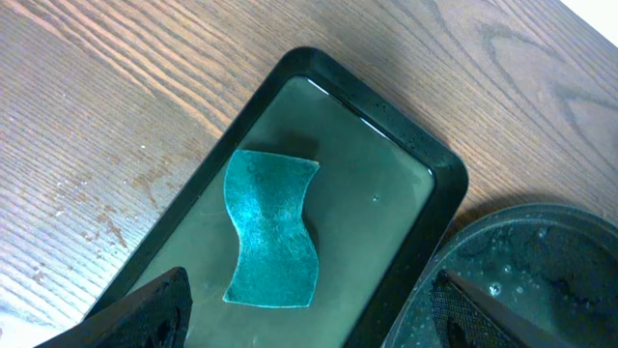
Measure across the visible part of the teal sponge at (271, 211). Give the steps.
True span ≈ 11.5 cm
Opposite edges: (270, 307), (272, 153)
Span in the image = sqrt((272 - 270)^2 + (307 - 153)^2) = 154 px
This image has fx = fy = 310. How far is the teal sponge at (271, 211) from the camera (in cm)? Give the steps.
Depth = focal length * true span / span in the image = 310 * 11.5 / 154 = 23.1 cm
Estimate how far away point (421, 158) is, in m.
0.293
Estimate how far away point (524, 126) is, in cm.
33.0
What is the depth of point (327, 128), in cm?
28.3
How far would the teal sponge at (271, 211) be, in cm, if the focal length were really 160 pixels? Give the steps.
Depth = focal length * true span / span in the image = 160 * 11.5 / 154 = 11.9 cm
